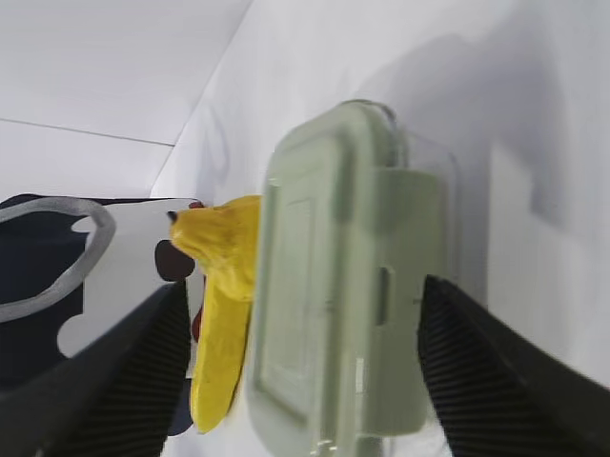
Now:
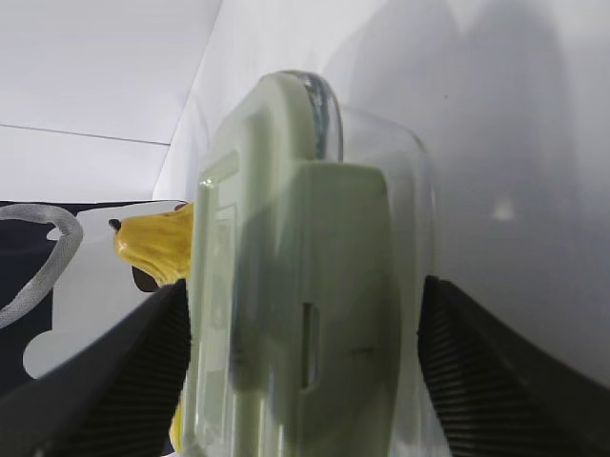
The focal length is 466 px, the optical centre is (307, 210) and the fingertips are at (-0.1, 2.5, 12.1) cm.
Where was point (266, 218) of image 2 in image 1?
[346, 209]
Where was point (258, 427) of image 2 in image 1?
[343, 354]
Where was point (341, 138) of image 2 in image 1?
[407, 152]
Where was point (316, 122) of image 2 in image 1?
[390, 140]
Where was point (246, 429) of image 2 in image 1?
[332, 358]
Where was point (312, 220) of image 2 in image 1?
[388, 210]
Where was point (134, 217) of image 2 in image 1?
[187, 210]
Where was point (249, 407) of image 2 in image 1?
[335, 340]
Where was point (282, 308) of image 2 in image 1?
[364, 270]
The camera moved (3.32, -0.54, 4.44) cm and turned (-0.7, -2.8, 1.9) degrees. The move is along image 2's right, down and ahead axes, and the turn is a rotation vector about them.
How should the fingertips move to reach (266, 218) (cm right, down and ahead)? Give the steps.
Match in image 1: (346, 209)
Lens distortion: small
Corrected for the turn = (346, 209) rotated by (0.7, 2.8, -1.9) degrees = (369, 202)
Parallax in x = 369 - 266 = 103 px
Pixels from centre = 369 - 307 = 62 px
Depth = (focal length × move right - pixels from centre × move ahead) / parallax = (466 × 3.32 - 62 × 4.44) / 103 = (1547.12 - 275.28) / 103 = 1271.84 / 103 = 12.3 cm
Right of the camera = (x - centre x) × depth / focal length = (266 - 307) × 12.3 / 466 = -1.1 cm
Down from the camera = (y - centre y) × depth / focal length = (218 - 210) × 12.3 / 466 = 0.2 cm
Offset = (right, down, depth) - fingertips = (-1.1, 0.2, 12.3) - (-0.1, 2.5, 12.1) = (-1.0, -2.3, 0.2) cm
If I closed now, would that point be between the fingertips? no
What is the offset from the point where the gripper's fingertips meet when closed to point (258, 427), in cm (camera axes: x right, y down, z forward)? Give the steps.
Match in image 1: (343, 354)
Lens distortion: small
Corrected for the turn = (343, 354) rotated by (0.7, 2.8, -1.9) degrees = (371, 347)
Parallax in x = 371 - 258 = 113 px
Pixels from centre = 371 - 307 = 64 px
Depth = (focal length × move right - pixels from centre × move ahead) / parallax = (466 × 3.32 - 64 × 4.44) / 113 = (1547.12 - 284.16) / 113 = 1262.96 / 113 = 11.2 cm
Right of the camera = (x - centre x) × depth / focal length = (258 - 307) × 11.2 / 466 = -1.2 cm
Down from the camera = (y - centre y) × depth / focal length = (427 - 210) × 11.2 / 466 = 5.2 cm
Offset = (right, down, depth) - fingertips = (-1.2, 5.2, 11.2) - (-0.1, 2.5, 12.1) = (-1.1, 2.7, -0.9) cm
If I closed now, would that point be between the fingertips? no
